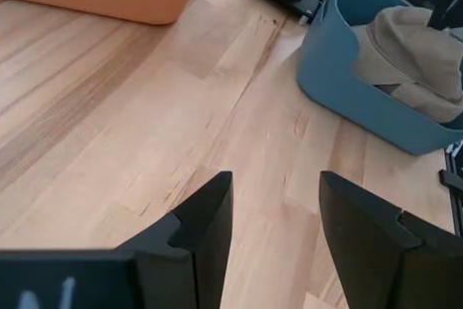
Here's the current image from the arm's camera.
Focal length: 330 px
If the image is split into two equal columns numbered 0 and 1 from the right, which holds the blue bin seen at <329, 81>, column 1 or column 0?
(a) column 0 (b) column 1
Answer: (a)
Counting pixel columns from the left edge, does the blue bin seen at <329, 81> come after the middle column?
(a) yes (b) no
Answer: (a)
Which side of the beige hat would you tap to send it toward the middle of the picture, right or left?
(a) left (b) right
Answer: (b)
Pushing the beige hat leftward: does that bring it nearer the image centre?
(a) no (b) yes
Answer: (b)
